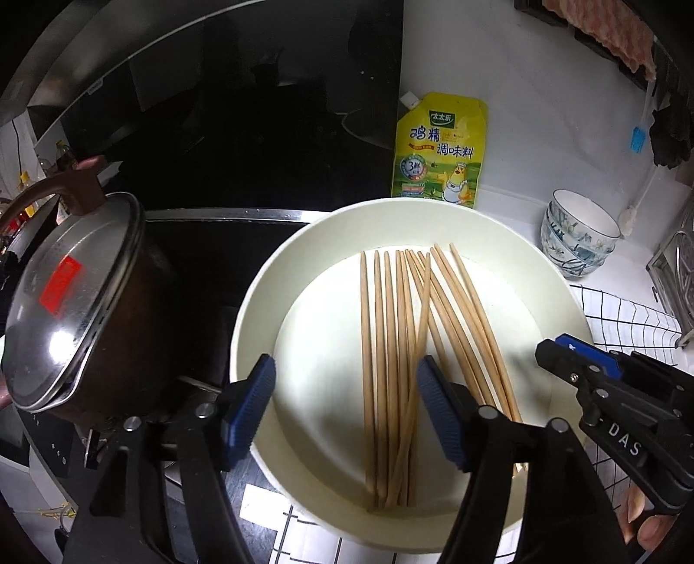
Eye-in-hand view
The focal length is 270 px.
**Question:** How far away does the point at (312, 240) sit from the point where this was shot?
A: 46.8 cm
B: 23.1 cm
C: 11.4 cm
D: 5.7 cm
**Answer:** B

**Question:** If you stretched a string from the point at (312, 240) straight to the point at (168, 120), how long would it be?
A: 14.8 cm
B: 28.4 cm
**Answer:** B

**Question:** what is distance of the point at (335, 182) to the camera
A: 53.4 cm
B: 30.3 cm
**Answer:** B

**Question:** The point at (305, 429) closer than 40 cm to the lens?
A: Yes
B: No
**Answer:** A

